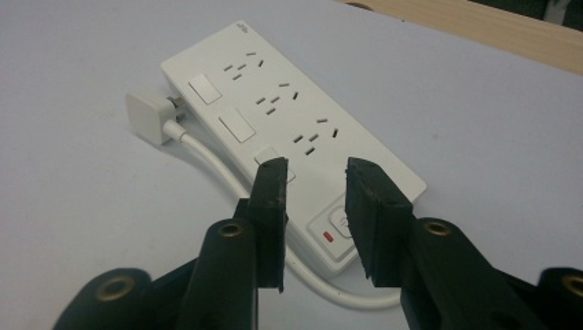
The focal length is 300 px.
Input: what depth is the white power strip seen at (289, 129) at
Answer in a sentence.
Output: Along the camera's viewing axis, the white power strip seen at (289, 129) is 21 centimeters out.
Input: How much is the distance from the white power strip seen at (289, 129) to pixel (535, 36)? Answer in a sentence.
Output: The vector from the white power strip seen at (289, 129) to pixel (535, 36) has a length of 28 centimeters.
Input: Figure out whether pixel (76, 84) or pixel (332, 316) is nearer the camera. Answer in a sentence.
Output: Comparing pixel (332, 316) with pixel (76, 84), the nearer to the camera is pixel (332, 316).
